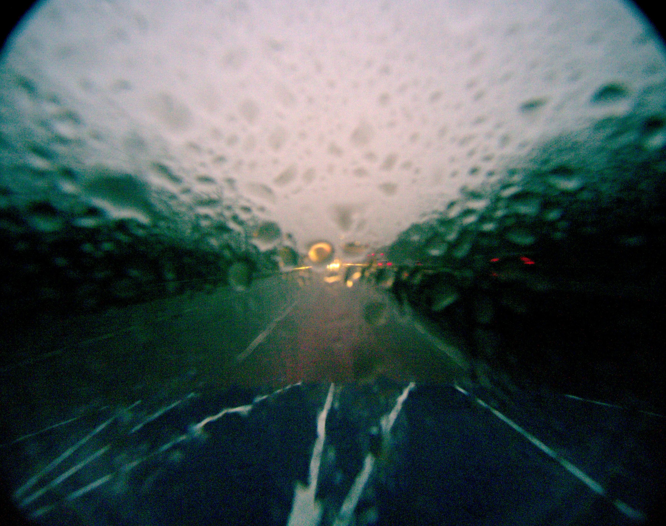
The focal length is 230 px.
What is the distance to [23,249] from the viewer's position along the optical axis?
2173 cm

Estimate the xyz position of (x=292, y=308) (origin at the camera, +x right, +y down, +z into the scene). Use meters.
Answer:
(-1.61, 1.64, 9.04)

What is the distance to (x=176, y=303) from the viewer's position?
11.3 metres

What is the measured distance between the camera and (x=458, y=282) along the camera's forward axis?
7569mm

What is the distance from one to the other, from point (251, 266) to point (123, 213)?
3475 centimetres

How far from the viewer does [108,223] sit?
28855mm

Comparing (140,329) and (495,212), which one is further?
(495,212)

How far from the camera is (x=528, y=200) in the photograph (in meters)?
46.6

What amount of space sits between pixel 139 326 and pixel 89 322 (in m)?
2.41

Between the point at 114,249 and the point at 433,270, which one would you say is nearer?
the point at 433,270

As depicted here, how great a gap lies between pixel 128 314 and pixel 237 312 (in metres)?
4.31

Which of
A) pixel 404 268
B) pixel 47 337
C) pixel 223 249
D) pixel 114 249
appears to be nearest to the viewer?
pixel 47 337

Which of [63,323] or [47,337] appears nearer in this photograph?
[47,337]

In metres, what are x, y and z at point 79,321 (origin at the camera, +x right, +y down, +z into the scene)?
(-8.73, 1.90, 8.00)

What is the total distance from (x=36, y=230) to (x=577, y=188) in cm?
6961

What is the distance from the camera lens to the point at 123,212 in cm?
4338

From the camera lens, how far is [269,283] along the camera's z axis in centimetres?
2135

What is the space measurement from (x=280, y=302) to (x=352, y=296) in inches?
133

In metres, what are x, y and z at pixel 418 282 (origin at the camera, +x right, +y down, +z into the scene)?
(3.66, 0.73, 10.11)

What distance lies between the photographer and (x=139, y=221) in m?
36.7

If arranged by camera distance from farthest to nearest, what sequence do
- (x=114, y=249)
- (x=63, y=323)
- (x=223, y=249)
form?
(x=223, y=249) > (x=114, y=249) > (x=63, y=323)

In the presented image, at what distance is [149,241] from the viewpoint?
3621 centimetres

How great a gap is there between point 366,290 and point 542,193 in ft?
168
